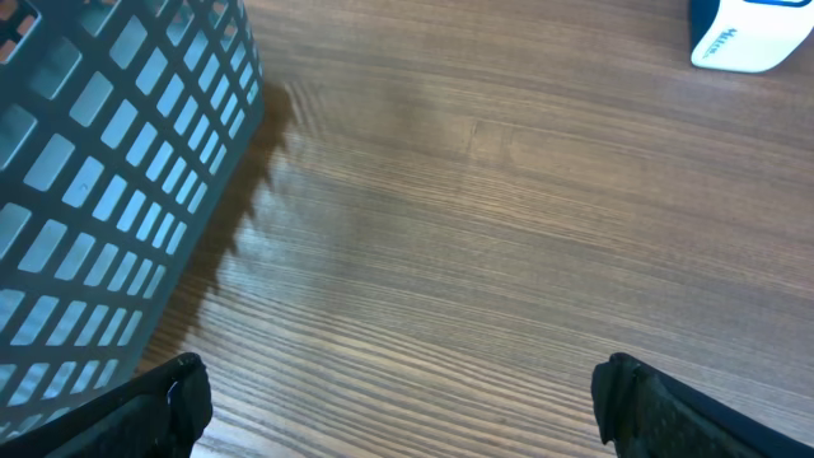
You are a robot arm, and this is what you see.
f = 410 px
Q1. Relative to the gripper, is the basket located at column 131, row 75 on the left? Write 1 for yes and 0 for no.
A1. 1

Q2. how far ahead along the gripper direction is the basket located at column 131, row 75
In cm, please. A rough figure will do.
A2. Close to 16 cm.

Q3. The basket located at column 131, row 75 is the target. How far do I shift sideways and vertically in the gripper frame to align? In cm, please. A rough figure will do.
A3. Go 15 cm to the left and 5 cm up.

